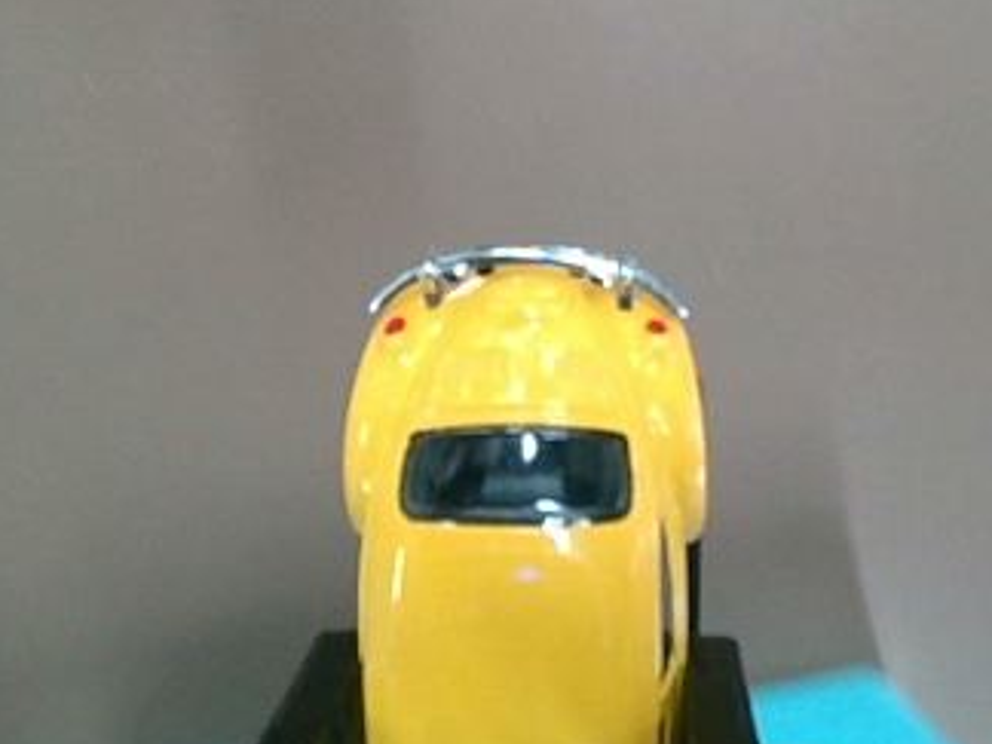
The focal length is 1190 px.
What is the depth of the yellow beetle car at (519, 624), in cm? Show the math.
True size: about 4.0 cm
Edge pixels: (359, 624), (690, 624)
Size in the image = 690 - 359 = 331 px
Depth = focal length * true size / size in the image = 1190 * 4.0 / 331 = 14.4 cm
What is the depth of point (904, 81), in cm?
38.0
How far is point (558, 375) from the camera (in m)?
0.14
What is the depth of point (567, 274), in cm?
15.7
